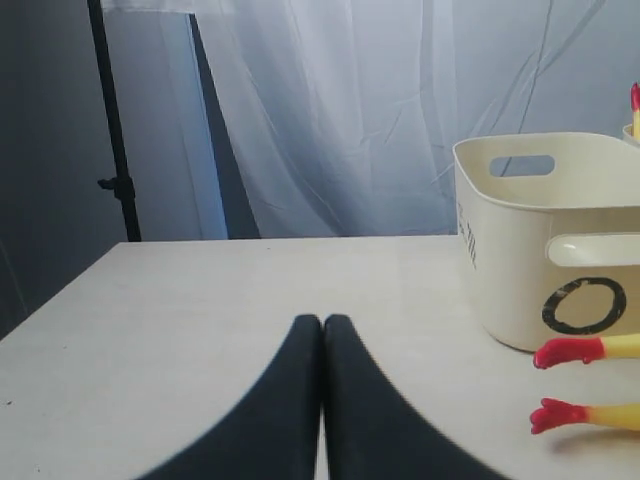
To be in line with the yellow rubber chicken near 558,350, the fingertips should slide 15.0 cm right.
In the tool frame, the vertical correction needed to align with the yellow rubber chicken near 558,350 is 11.8 cm down.
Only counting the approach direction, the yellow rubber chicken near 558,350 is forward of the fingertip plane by 16.5 cm.
